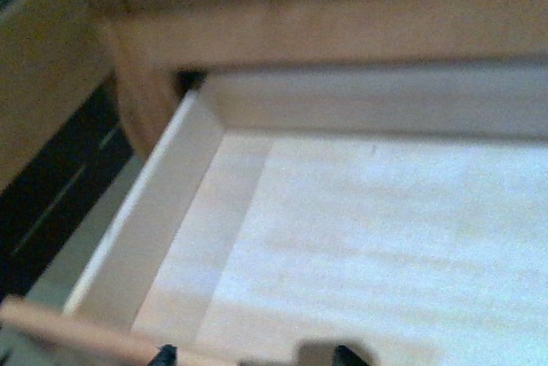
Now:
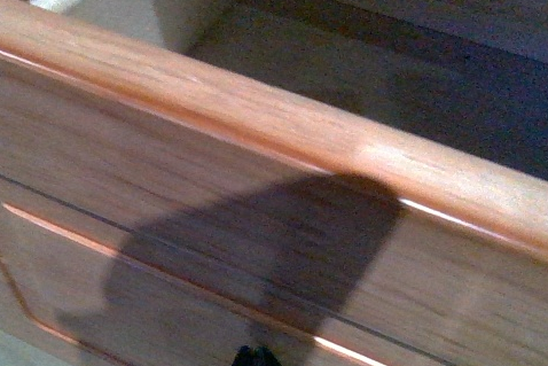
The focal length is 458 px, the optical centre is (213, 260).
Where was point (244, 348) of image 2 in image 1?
on the gripper
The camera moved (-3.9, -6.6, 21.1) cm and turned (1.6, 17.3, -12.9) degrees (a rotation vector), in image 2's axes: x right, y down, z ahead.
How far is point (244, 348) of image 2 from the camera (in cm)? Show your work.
Match in image 1: it moves with the camera, so can't triangulate
Depth by eye ≈ 9.4 cm
